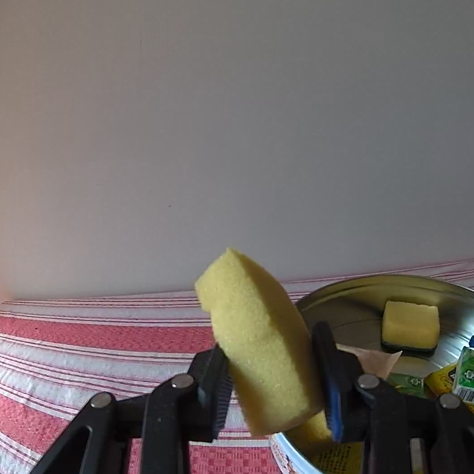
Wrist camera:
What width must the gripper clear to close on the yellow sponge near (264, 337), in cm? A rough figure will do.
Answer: That'd be about 3 centimeters.
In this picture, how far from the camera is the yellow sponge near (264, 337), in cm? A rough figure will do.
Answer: Around 9 centimeters.
